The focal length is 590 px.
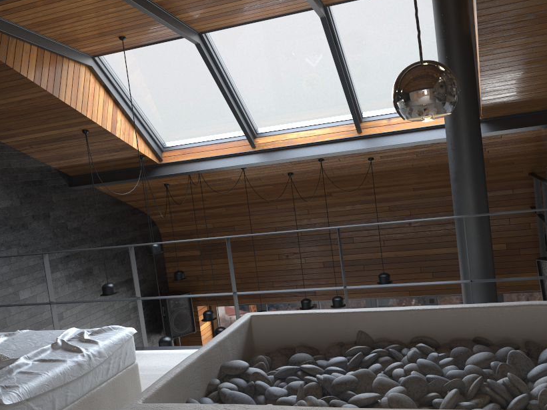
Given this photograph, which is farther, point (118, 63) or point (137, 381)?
point (118, 63)

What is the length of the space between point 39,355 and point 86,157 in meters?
4.86

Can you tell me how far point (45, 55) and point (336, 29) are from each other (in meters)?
2.87

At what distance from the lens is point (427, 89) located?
1.27m

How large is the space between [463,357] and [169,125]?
17.6 feet

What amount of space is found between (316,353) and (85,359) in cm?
124

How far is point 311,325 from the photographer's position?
335 centimetres

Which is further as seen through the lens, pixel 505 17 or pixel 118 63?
pixel 118 63

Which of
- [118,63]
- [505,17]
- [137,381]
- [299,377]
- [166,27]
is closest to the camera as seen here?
[299,377]

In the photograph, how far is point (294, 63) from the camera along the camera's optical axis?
6366mm

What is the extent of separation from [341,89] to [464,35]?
1.96 meters

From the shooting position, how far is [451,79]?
1.28 metres

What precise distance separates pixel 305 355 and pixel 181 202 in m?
6.43

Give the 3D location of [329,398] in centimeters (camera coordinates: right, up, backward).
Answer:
(24, -81, -246)

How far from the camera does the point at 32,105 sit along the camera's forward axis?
603 cm

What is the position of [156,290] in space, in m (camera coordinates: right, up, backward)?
(-1.97, -1.44, -9.91)

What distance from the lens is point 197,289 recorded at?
10.1 metres

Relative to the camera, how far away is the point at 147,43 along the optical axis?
6.21m

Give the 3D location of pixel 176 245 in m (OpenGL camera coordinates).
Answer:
(-1.67, -0.70, -10.17)

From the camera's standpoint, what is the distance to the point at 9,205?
6.97 m

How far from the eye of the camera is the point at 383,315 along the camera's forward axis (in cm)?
321

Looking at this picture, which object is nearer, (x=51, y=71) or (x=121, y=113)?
(x=51, y=71)

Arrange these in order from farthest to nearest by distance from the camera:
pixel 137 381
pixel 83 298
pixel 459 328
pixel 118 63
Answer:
pixel 83 298
pixel 118 63
pixel 137 381
pixel 459 328
